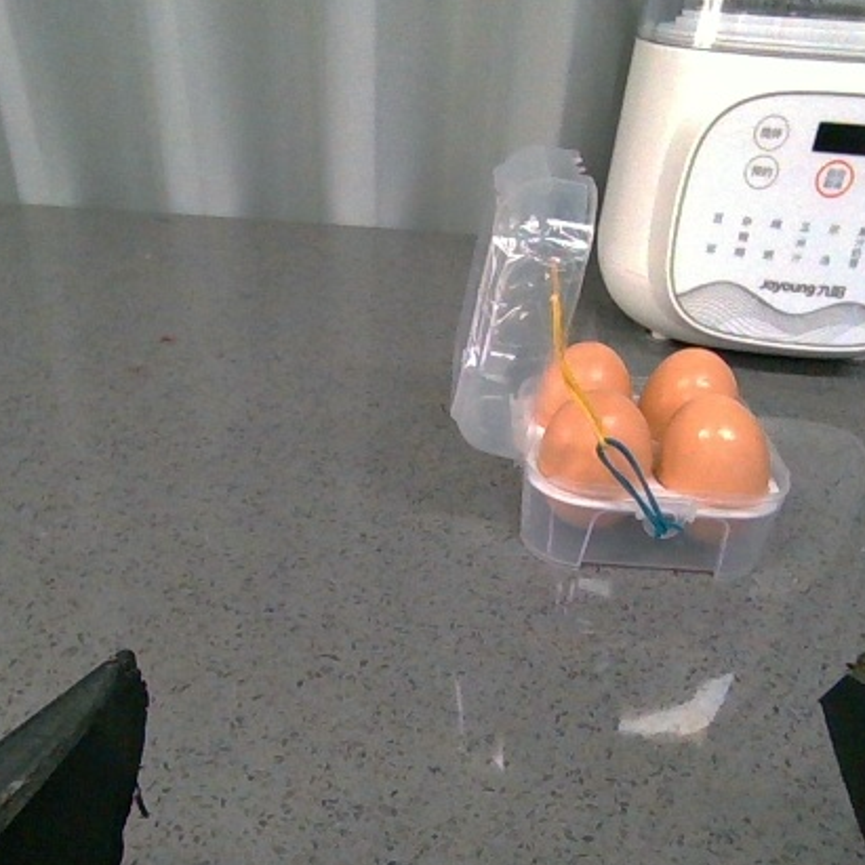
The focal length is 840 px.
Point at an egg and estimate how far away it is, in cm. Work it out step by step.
Location: (714, 457)
Opposite edges: (659, 448), (769, 448)
Apparent span = 769 - 659 = 110 px
Physical span ≈ 4.0 cm
Depth = focal length · physical span / apparent span = 840 · 4.0 / 110 = 30.5 cm
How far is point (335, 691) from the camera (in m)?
0.27
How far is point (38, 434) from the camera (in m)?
0.40
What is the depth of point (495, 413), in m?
0.30
